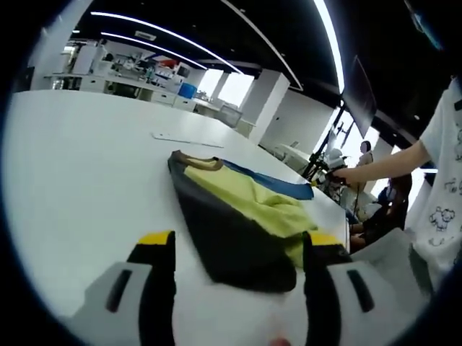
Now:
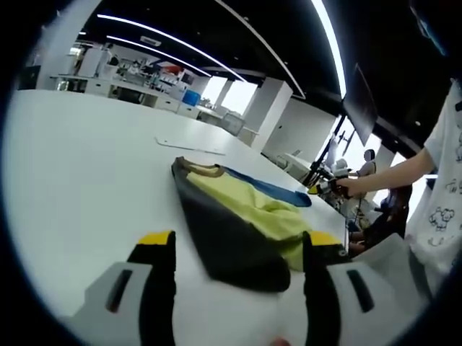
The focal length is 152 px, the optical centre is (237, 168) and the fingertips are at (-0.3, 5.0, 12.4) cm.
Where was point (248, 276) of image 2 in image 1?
[252, 277]
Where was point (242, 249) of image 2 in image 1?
[244, 248]
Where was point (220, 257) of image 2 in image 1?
[221, 258]
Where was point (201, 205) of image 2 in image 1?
[200, 201]
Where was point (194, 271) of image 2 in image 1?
[195, 272]
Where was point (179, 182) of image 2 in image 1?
[176, 178]
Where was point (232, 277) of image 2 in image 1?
[233, 279]
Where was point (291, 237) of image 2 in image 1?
[296, 234]
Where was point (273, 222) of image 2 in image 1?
[276, 218]
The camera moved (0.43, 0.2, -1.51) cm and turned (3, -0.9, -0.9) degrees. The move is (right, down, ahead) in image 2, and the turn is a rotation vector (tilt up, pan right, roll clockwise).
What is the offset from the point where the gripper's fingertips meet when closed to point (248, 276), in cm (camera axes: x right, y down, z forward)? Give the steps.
Match in image 1: (252, 277)
Lens distortion: large, but it has little effect on this depth
Without the rotation = (252, 277) rotated by (-3, 0.9, 0.9) degrees = (253, 290)
Disparity in y = 290 − 276 = 14 px
Pixels from centre = 290 − 168 = 122 px
Depth = (focal length × move down − pixels from centre × move ahead) ÷ disparity = (152 × 0.2 − 122 × (-1.51)) ÷ 14 = (30.4 − (-184.22)) ÷ 14 = 214.62 ÷ 14 = 15.3 cm
Right of the camera ≈ 1.4 cm
Down from the camera ≈ 13.5 cm
Offset = (right, down, depth) − fingertips = (1.4, 13.5, 15.3) − (-0.3, 5.0, 12.4) = (1.7, 8.5, 2.9) cm
Between the fingers? no
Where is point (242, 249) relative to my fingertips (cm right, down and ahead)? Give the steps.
Match in image 1: (244, 248)
Lens distortion: too large to triangulate
Depth by eye ≈ 18.3 cm
Right of the camera ≈ 0.6 cm
Down from the camera ≈ 10.8 cm
Offset = (right, down, depth) − fingertips = (0.6, 10.8, 18.3) − (-0.3, 5.0, 12.4) = (0.9, 5.8, 5.9) cm
Between the fingers? no
